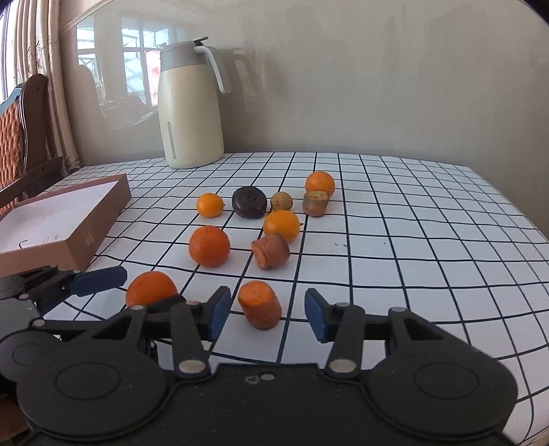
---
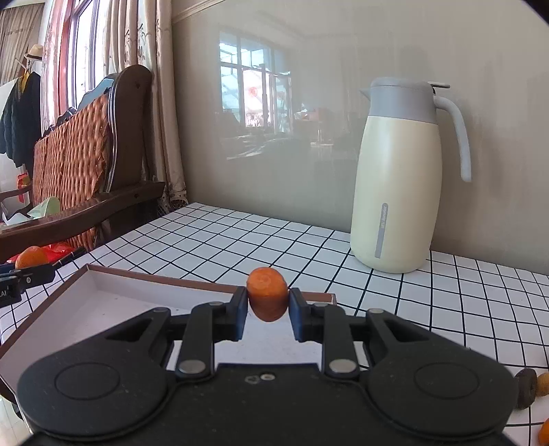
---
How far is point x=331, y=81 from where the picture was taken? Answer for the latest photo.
16.1 inches
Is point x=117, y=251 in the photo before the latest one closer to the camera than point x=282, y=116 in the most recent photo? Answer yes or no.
Yes
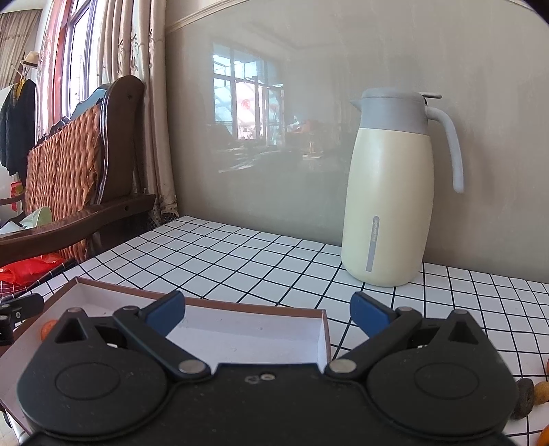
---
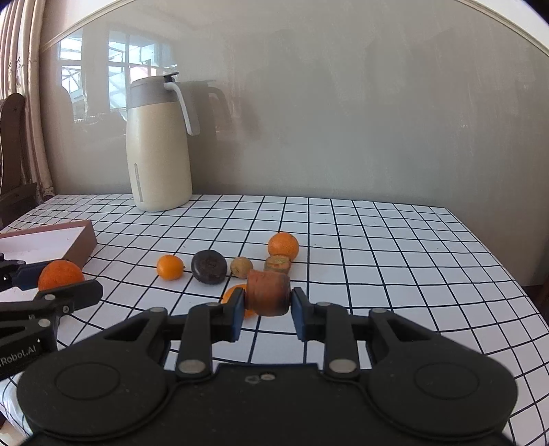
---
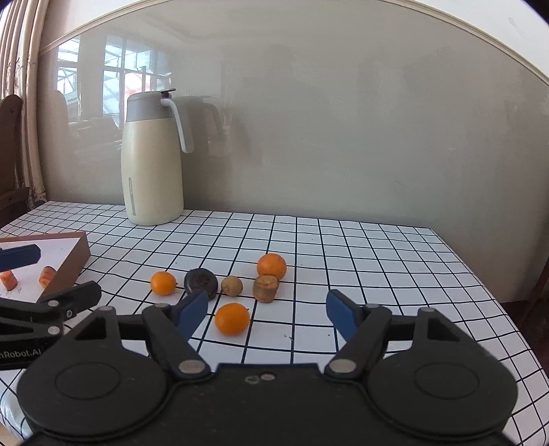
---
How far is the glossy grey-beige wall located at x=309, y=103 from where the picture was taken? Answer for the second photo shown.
17.7 inches
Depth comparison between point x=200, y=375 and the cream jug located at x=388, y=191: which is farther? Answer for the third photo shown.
The cream jug located at x=388, y=191
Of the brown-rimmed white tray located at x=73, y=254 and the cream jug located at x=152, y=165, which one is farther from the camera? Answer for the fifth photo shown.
The cream jug
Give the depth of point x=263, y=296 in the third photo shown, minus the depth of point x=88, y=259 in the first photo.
3.5 inches
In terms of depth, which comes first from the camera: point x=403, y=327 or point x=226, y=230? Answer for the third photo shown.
Point x=403, y=327
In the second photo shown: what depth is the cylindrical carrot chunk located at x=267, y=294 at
5.0 inches
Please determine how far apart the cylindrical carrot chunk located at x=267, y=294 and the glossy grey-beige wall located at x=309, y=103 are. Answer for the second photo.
17.2 inches
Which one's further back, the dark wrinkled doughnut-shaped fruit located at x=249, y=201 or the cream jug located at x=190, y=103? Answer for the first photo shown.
The cream jug
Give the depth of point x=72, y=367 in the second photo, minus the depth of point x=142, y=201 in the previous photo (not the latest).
-16.9 inches
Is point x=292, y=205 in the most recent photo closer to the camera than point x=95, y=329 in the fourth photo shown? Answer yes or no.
No
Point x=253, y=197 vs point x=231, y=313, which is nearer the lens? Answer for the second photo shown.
Point x=231, y=313
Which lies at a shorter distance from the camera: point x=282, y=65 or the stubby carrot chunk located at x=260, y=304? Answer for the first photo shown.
The stubby carrot chunk located at x=260, y=304
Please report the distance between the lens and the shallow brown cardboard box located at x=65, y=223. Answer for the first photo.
13.4 inches
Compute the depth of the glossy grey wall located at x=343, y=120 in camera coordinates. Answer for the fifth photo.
19.6 inches
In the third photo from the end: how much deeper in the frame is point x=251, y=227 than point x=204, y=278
8.8 inches
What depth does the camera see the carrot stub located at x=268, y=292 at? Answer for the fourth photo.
5.3 inches
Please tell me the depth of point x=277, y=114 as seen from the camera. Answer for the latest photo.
20.0 inches
